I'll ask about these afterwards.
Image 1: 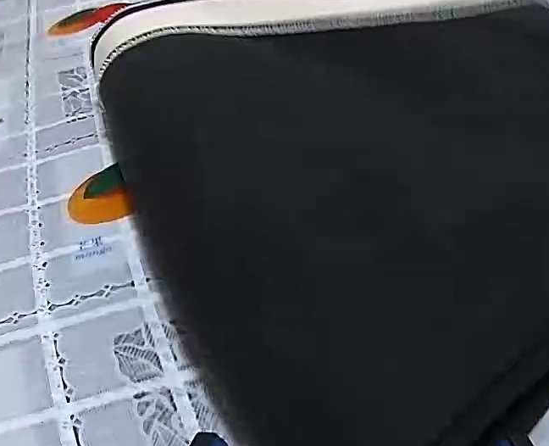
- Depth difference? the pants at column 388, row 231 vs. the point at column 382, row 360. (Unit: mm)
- 31 millimetres
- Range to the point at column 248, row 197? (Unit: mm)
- 186 millimetres
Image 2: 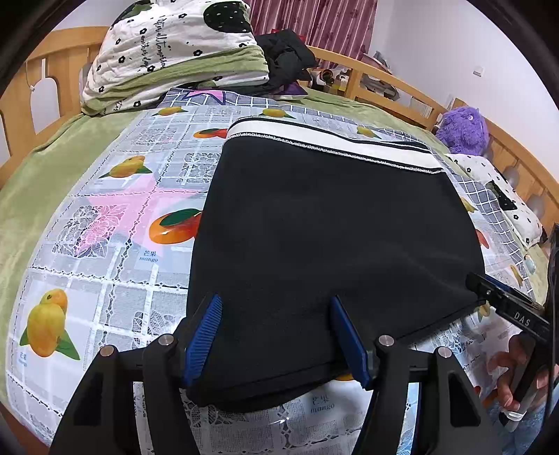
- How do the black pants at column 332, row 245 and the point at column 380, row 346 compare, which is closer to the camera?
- The point at column 380, row 346
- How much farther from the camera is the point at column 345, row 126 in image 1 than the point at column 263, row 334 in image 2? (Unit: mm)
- 103 millimetres
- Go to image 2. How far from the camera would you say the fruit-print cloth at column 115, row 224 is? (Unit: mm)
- 172 millimetres
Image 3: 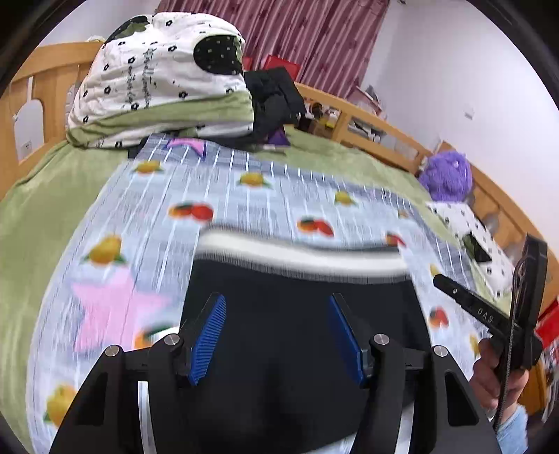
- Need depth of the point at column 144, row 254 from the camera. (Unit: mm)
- 272 millimetres
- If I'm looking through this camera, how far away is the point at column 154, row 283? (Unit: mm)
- 246 millimetres
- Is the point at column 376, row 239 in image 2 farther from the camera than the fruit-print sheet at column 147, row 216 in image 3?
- No
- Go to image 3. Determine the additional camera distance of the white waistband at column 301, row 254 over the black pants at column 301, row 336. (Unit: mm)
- 68 millimetres
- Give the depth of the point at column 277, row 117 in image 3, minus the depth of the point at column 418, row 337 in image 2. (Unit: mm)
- 506 millimetres
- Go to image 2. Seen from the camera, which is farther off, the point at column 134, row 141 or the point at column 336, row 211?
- The point at column 134, row 141
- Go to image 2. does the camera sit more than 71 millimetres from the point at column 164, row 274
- Yes
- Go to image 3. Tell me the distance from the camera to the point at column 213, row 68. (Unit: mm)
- 417 millimetres
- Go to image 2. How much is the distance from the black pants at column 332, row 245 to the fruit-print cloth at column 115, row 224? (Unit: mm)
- 204 millimetres
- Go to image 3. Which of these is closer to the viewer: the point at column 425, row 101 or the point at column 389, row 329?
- The point at column 389, row 329
